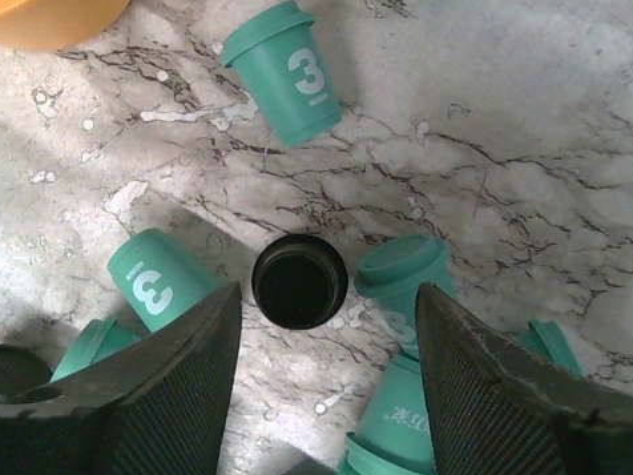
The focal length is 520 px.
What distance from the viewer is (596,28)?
20.6 cm

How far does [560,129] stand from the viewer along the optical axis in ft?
0.682

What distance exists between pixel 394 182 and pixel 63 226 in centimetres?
13.2

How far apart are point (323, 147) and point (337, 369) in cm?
9.0

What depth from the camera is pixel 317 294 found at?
0.565ft

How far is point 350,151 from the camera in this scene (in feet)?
0.681

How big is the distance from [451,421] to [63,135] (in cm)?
18.0

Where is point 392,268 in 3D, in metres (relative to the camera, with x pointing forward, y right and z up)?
(0.181, 0.027, -0.011)

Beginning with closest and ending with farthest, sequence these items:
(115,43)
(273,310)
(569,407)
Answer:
1. (569,407)
2. (273,310)
3. (115,43)

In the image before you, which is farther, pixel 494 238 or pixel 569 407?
pixel 494 238

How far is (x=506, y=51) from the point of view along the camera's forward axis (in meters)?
0.206

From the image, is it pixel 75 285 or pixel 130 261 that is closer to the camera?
pixel 130 261

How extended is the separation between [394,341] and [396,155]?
75 mm

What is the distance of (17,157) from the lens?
0.679ft

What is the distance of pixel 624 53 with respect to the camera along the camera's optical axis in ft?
0.677

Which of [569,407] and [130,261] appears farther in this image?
[130,261]

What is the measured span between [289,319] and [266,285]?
0.045 ft

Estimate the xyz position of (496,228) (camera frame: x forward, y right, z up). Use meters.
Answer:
(0.210, 0.073, 0.004)

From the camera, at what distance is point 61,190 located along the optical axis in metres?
0.208

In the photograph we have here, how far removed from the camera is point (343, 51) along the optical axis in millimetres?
205

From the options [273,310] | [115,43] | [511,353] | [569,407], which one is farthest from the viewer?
[115,43]

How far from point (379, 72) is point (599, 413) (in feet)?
0.553

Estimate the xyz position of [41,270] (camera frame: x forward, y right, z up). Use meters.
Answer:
(0.209, -0.108, -0.013)
